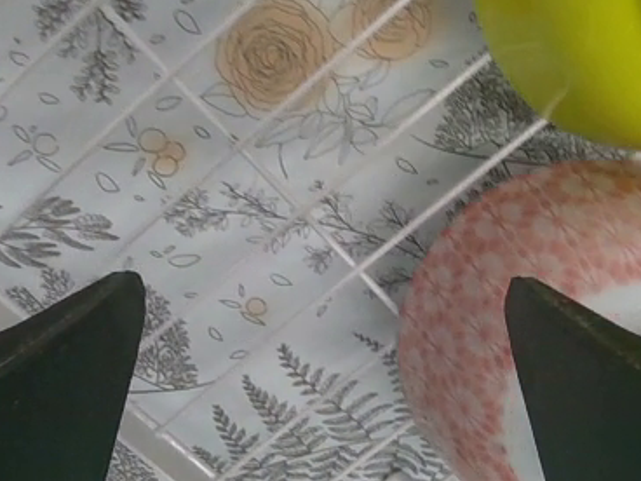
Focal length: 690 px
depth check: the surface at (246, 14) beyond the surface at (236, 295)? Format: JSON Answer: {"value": false}
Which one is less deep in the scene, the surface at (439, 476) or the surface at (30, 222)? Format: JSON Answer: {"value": "surface at (30, 222)"}
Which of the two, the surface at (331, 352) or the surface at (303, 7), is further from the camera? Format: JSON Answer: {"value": "surface at (331, 352)"}
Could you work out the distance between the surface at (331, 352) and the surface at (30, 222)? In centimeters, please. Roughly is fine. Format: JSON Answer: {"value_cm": 12}
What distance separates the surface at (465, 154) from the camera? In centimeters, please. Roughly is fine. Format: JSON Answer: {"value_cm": 24}
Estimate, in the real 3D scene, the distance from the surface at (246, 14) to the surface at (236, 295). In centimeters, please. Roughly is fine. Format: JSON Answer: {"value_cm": 10}
